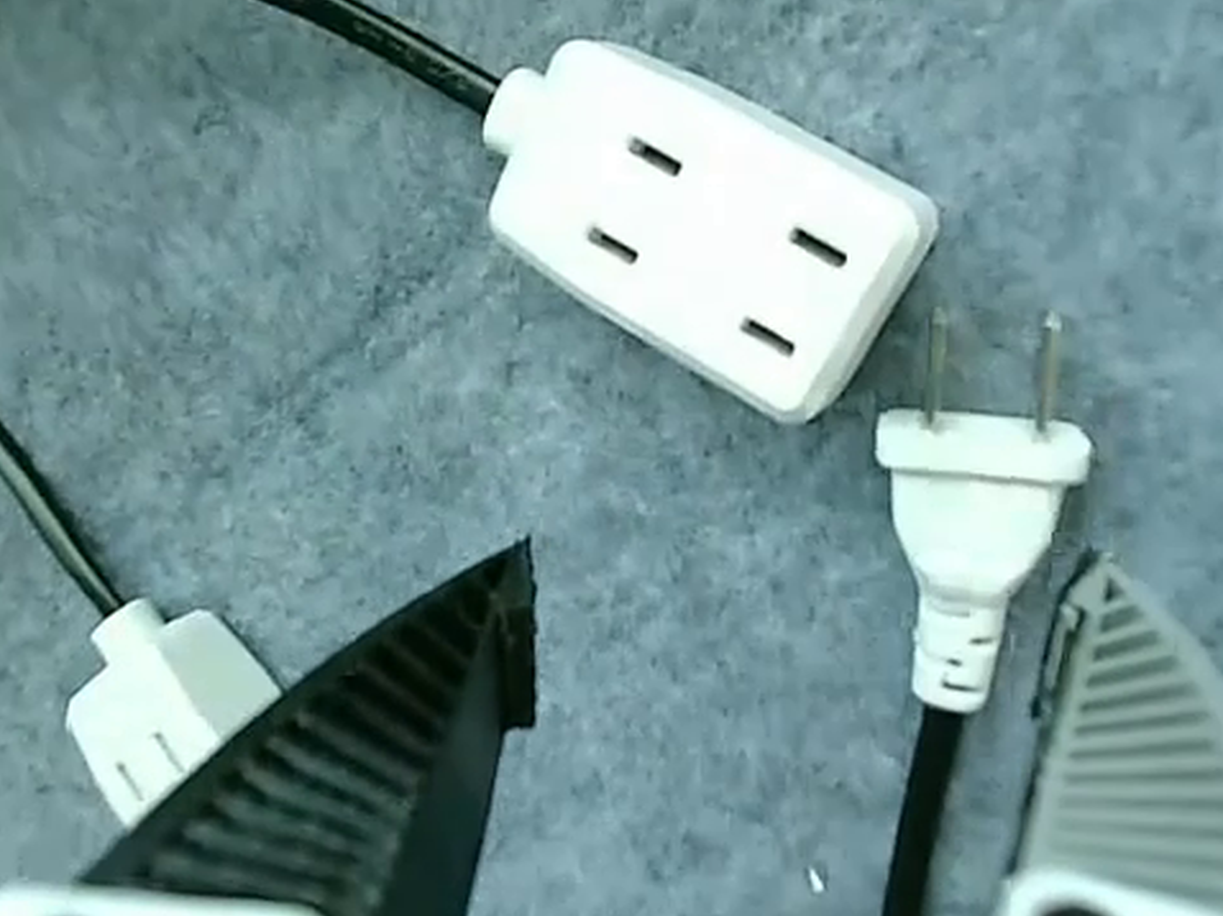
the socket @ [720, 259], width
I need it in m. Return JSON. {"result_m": 0.031}
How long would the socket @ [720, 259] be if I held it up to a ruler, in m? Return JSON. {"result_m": 0.057}
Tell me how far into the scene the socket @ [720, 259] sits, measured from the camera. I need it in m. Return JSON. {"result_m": 0.137}
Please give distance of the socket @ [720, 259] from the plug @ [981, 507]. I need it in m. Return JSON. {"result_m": 0.045}
